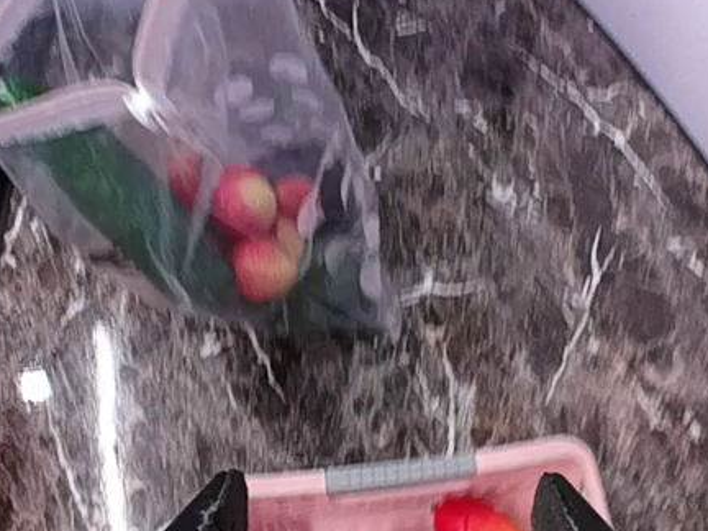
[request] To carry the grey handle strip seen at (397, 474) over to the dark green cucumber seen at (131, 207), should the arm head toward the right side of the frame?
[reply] no
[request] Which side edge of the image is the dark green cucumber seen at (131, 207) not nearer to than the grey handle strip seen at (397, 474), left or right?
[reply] right
